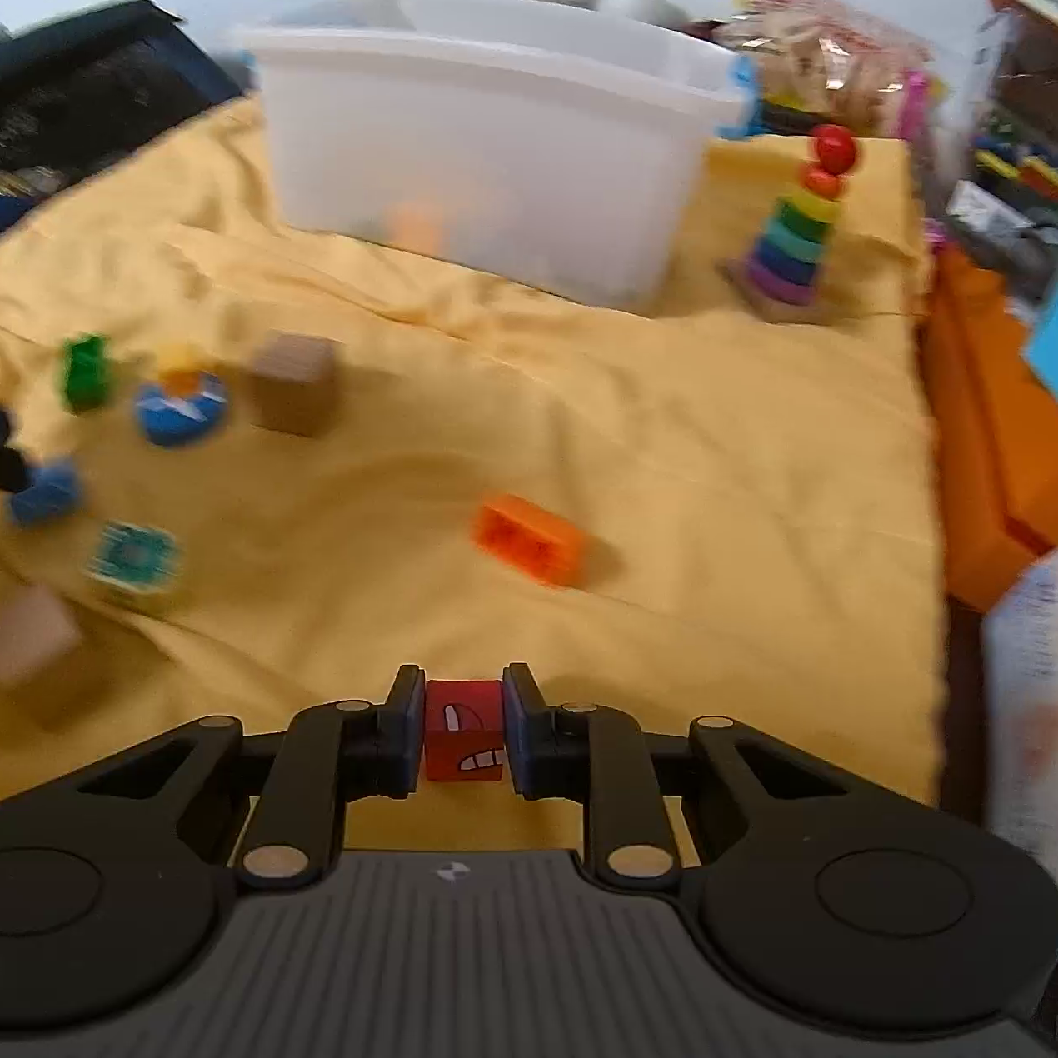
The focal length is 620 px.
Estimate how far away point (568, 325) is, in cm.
27.3
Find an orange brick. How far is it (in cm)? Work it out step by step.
Pixel: (531, 541)
Edge pixels: (517, 570), (548, 510)
Apparent span = √((548 − 517)² + (570 − 510)²) = 68 px
True span ≈ 2.2 cm
Depth = focal length × true span / apparent span = 620 × 2.2 / 68 = 20.1 cm
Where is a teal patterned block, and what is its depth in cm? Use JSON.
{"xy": [132, 558], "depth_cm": 17.7}
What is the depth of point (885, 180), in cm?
32.3
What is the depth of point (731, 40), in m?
0.398
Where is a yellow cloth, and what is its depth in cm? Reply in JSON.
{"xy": [677, 441], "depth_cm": 24.1}
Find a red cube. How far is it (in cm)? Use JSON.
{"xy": [462, 731], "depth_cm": 12.4}
